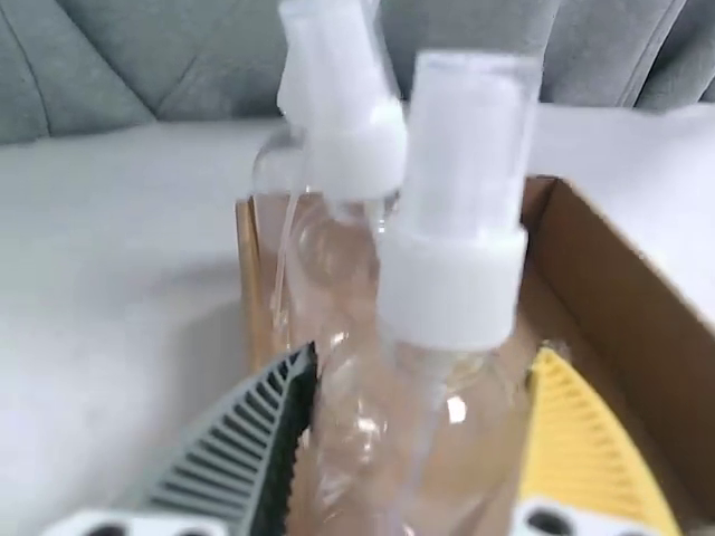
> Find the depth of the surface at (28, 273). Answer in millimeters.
~305 millimeters
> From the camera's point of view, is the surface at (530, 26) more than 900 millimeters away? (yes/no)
no
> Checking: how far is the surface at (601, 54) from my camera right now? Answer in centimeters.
~38 centimeters
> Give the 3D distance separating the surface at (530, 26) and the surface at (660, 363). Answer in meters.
~0.25 meters
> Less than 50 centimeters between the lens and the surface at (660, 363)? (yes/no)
yes
